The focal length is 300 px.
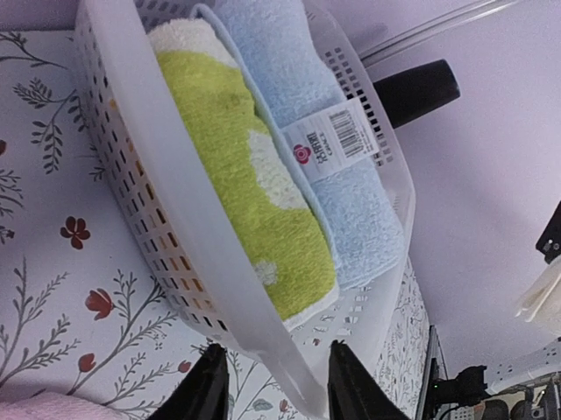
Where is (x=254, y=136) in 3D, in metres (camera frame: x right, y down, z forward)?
(-0.009, -0.027, 0.112)

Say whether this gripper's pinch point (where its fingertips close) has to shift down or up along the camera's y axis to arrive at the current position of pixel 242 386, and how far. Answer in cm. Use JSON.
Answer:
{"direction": "down", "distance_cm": 7.8}

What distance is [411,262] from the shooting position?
0.71 m

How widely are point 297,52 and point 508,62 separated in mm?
637

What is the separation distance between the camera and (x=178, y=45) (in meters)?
0.09

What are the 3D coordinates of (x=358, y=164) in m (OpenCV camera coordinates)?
(0.040, -0.020, 0.144)

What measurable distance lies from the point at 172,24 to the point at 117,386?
172 mm

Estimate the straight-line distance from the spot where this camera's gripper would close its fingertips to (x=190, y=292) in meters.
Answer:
0.05

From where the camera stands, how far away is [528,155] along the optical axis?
502mm

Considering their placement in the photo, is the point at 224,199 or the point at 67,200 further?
the point at 67,200

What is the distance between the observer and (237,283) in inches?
3.02

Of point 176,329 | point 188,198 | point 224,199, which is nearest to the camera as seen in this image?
point 188,198

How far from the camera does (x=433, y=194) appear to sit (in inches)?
25.25

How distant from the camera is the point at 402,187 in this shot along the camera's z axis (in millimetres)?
346

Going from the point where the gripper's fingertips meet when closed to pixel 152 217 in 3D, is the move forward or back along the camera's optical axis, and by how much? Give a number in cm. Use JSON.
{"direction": "forward", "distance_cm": 2.5}

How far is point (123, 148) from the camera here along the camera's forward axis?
11.4 cm

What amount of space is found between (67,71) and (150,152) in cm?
15.0

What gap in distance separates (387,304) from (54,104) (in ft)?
0.75

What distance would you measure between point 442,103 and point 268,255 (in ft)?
1.53

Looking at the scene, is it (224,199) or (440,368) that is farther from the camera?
(440,368)

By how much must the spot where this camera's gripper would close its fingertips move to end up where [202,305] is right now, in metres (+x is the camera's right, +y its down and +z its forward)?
(-0.033, -0.009, 0.027)

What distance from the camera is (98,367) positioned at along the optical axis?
4.67 inches

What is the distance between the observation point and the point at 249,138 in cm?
10.9

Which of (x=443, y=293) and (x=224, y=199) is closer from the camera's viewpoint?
(x=224, y=199)

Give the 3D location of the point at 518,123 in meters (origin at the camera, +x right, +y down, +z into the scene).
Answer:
(0.530, -0.181, 0.495)

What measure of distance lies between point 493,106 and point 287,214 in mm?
654

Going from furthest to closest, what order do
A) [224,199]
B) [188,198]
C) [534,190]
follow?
[534,190] > [224,199] > [188,198]
